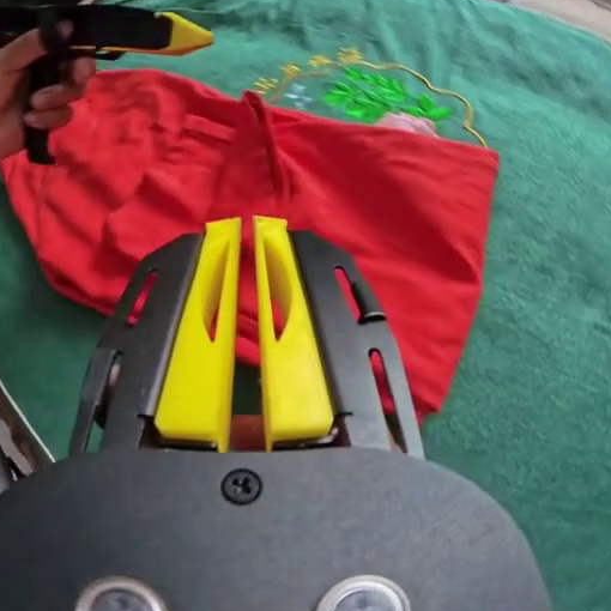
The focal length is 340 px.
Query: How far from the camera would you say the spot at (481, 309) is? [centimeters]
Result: 27.4 cm
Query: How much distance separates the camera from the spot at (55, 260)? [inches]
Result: 12.3 in
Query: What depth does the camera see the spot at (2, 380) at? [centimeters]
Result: 30.1 cm
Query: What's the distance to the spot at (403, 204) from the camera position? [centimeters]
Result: 28.0 cm
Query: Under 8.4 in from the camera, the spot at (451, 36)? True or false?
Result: false
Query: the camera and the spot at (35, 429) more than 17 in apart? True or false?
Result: false
